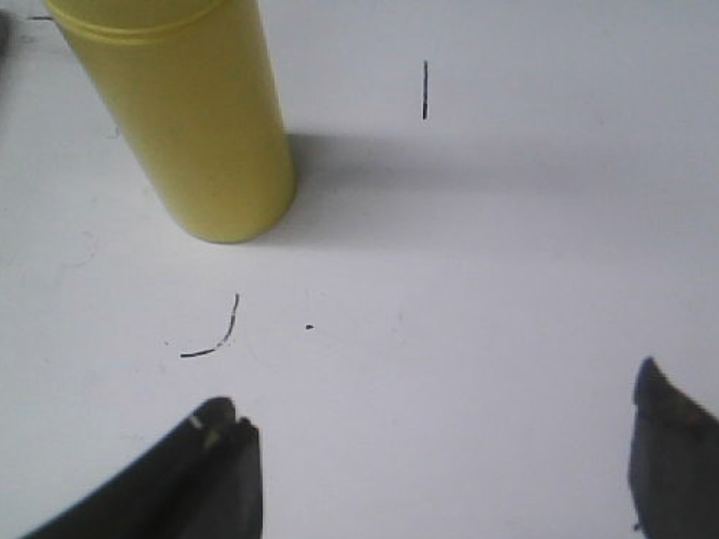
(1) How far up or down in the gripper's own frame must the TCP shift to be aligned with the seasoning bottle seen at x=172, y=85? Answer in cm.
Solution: Go 3.9 cm up.
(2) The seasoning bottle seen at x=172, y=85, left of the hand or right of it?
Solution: It's left for the seasoning bottle seen at x=172, y=85.
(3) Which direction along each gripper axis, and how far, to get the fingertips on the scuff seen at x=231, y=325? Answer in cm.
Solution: You'd move 9.5 cm to the left, 7.8 cm down and 19.9 cm forward.
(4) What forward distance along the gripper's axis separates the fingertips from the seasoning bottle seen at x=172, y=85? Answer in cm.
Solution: 13.7 cm more.
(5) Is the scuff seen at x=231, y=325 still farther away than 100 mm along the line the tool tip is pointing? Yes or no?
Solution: Yes.
